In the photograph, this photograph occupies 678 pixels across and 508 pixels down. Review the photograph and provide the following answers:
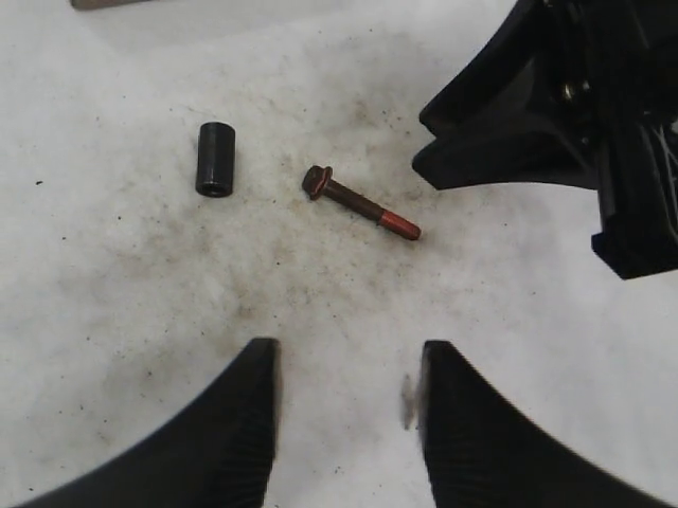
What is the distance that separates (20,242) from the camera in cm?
22.0

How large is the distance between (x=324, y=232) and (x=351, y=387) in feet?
0.27

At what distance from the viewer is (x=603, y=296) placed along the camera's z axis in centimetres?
35.1

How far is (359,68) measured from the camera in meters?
0.33

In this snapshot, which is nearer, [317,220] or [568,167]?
[568,167]

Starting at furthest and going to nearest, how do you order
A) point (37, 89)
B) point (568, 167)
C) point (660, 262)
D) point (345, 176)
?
point (345, 176) → point (37, 89) → point (568, 167) → point (660, 262)

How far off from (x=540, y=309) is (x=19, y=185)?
0.945 feet

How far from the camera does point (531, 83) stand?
0.17 meters

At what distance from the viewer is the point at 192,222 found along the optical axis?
253mm

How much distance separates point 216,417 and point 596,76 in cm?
14.9

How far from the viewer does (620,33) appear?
0.512 ft

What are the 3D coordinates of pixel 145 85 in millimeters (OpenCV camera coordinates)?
(-98, -74, 266)

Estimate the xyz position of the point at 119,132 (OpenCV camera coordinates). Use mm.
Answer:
(-106, -47, 252)

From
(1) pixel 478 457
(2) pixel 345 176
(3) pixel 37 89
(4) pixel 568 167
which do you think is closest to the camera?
(1) pixel 478 457

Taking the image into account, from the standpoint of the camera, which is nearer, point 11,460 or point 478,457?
point 478,457

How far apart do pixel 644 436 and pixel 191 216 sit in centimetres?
30.2

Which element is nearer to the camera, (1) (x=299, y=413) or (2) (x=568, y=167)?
(2) (x=568, y=167)

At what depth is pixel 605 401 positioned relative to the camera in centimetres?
32.3

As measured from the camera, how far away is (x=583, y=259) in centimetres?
35.5

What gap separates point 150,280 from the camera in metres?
0.24

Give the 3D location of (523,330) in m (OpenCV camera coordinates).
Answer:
(0.110, 0.060, 0.315)

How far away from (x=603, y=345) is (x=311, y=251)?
203 millimetres

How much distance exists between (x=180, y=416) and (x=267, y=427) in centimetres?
2.6
